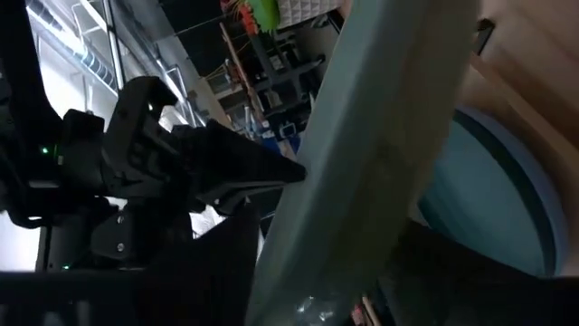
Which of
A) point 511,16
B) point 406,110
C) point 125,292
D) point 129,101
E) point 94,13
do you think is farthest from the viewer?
point 94,13

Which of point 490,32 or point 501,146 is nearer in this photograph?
point 501,146

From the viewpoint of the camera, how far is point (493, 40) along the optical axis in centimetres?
27.2

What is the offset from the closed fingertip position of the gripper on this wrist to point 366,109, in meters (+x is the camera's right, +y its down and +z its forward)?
(0.013, -0.036, -0.020)

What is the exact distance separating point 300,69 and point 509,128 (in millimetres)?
3788

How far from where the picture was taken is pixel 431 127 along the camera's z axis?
91 millimetres

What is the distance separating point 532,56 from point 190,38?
4937 mm

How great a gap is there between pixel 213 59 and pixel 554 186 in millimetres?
5025

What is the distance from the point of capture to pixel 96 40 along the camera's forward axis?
4319 mm

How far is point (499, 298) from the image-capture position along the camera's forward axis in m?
0.05

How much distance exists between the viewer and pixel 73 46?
3889mm

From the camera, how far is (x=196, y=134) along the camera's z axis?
19.2 cm

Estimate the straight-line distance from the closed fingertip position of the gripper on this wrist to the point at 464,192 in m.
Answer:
0.27

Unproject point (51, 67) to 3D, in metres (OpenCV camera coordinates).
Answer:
(-3.034, -1.241, 3.656)

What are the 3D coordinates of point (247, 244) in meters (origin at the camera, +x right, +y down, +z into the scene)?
(-0.013, 0.022, 0.083)

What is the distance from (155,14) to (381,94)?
5288 millimetres

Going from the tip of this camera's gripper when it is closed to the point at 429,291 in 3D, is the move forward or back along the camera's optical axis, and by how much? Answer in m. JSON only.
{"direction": "back", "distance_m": 0.043}

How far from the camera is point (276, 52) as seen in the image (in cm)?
390.9

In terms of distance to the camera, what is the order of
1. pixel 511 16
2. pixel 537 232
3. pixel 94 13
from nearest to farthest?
pixel 537 232 → pixel 511 16 → pixel 94 13

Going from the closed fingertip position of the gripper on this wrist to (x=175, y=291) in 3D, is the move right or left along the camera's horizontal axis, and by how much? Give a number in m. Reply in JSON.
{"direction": "left", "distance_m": 0.027}

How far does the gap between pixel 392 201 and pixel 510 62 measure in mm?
263

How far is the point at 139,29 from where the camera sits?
4503mm

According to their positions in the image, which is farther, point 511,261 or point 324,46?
point 324,46

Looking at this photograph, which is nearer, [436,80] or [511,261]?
[436,80]

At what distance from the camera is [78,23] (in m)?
4.18

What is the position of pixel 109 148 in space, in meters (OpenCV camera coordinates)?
(-0.097, -0.009, 0.155)

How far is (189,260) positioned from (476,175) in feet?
0.98
